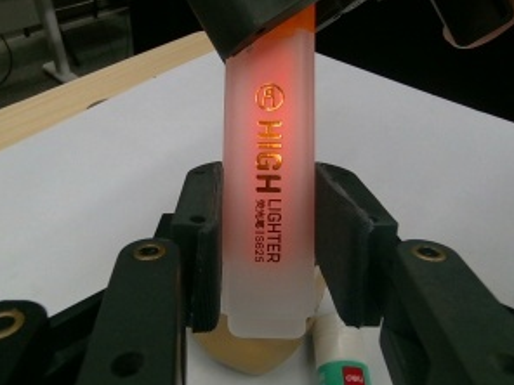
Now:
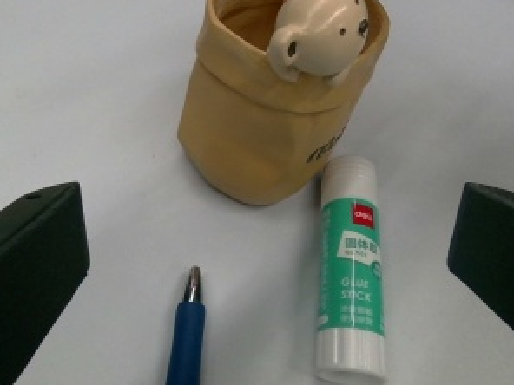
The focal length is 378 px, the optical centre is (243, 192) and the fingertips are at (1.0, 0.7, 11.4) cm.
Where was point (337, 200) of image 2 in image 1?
[329, 363]
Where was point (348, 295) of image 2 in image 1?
out of view
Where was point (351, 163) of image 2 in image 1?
[335, 323]
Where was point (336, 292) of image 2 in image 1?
out of view
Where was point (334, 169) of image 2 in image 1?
[322, 328]
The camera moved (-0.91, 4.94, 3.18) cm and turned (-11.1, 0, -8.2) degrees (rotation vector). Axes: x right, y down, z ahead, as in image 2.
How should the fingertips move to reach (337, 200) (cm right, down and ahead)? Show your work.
Same point in image 1: (329, 363)
Lens distortion: small
Without the rotation = (329, 363) rotated by (11.1, 0, 8.2) degrees = (305, 291)
Disparity in y = 291 − 200 = 91 px
Pixels from centre = 291 − 192 = 99 px
Depth = (focal length × move down − pixels from centre × move ahead) ÷ disparity = (378 × 4.94 − 99 × 3.18) ÷ 91 = (1867.32 − 314.82) ÷ 91 = 1552.5 ÷ 91 = 17.1 cm
Right of the camera = (x − centre x) × depth ÷ focal length = (337 − 243) × 17.1 ÷ 378 = 4.3 cm
Down from the camera = (y − centre y) × depth ÷ focal length = (200 − 192) × 17.1 ÷ 378 = 0.4 cm
From the fingertips = (right, down, depth) − fingertips = (4.3, 0.4, 17.1) − (1.0, 0.7, 11.4) = (3.3, -0.3, 5.7) cm
Would closing now pinch that exact spot? no
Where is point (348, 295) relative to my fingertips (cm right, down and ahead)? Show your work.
Same point in image 1: out of view, so can't triangulate
Estimated depth ≈ 14.0 cm
Right of the camera = (x − centre x) × depth ÷ focal length = (348 − 243) × 14.0 ÷ 378 = 3.9 cm
Down from the camera = (y − centre y) × depth ÷ focal length = (295 − 192) × 14.0 ÷ 378 = 3.8 cm
From the fingertips = (right, down, depth) − fingertips = (3.9, 3.8, 14.0) − (1.0, 0.7, 11.4) = (2.9, 3.1, 2.6) cm
Would closing now pinch that exact spot? no
